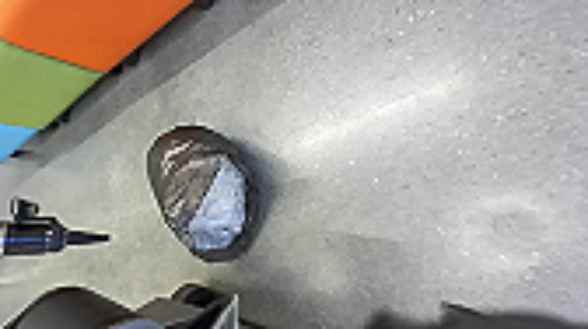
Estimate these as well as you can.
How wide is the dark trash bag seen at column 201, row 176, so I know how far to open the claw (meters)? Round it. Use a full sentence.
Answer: The real width of the dark trash bag seen at column 201, row 176 is roughly 0.22 m.
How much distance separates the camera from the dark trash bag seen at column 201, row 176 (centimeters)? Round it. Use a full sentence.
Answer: Looking through the camera, the dark trash bag seen at column 201, row 176 is about 69 cm away.
